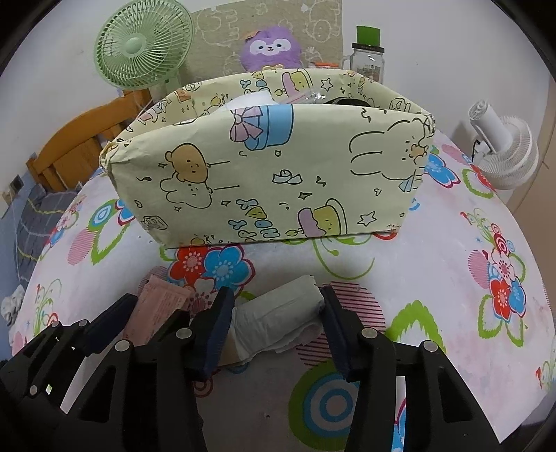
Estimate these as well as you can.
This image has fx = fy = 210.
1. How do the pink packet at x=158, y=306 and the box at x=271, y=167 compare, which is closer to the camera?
the box
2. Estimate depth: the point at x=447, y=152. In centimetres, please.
I'd estimate 23.4 centimetres.
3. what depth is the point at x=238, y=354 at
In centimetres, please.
10.2 centimetres or so.
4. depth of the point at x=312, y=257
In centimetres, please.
I'd estimate 14.7 centimetres.
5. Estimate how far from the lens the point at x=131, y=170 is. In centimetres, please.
About 9.2 centimetres from the camera.
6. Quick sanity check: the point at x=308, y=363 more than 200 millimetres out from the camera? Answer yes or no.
no
